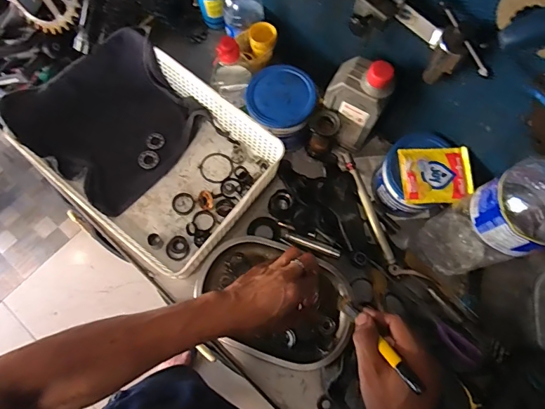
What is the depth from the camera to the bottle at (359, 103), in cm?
57.8
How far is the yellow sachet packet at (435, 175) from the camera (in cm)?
55.7
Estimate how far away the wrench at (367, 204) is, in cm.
60.9
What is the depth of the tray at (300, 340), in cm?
57.5
